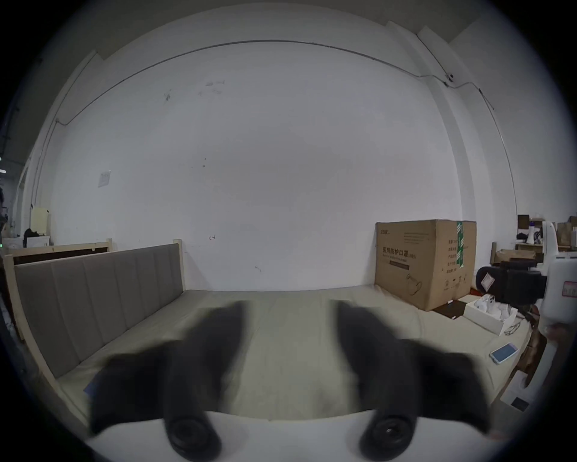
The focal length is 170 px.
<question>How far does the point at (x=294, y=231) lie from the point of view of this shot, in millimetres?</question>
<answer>1203</answer>
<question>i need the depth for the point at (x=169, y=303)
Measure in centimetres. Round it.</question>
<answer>83</answer>
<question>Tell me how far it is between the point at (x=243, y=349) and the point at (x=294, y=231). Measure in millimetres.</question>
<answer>836</answer>
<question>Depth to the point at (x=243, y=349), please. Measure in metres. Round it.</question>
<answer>0.52</answer>
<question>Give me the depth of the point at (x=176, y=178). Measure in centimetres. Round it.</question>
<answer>113</answer>
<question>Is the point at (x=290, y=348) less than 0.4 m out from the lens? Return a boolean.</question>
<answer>false</answer>
